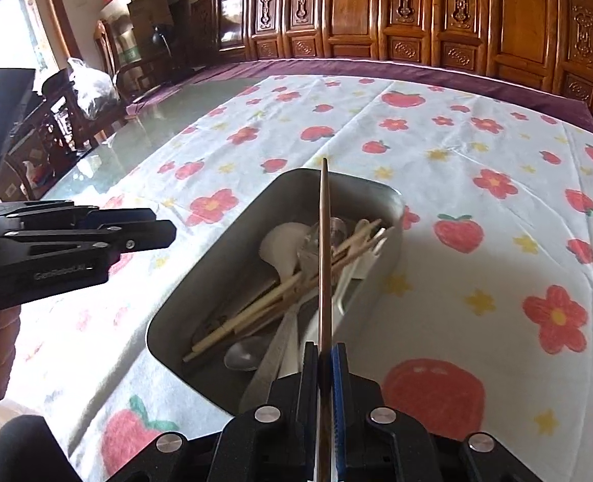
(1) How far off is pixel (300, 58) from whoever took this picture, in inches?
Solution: 52.3
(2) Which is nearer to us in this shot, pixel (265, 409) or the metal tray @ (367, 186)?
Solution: pixel (265, 409)
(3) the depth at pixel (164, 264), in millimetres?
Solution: 322
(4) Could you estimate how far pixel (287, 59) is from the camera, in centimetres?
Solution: 131.3
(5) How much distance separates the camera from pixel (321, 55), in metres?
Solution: 1.272
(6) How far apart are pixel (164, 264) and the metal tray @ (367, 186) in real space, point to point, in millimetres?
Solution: 223
